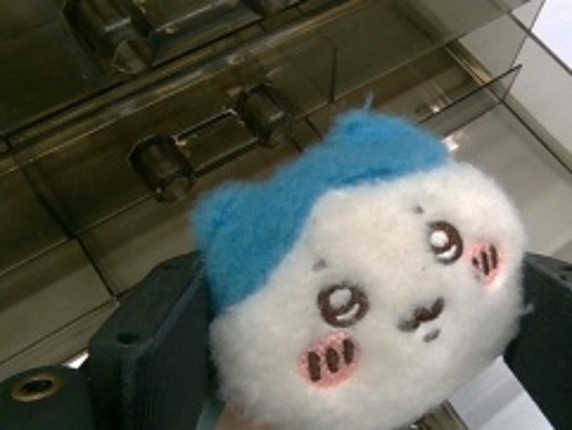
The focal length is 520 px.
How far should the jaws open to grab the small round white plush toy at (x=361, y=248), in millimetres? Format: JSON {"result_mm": 58}
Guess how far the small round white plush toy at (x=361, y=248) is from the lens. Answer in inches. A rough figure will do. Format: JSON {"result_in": 3}
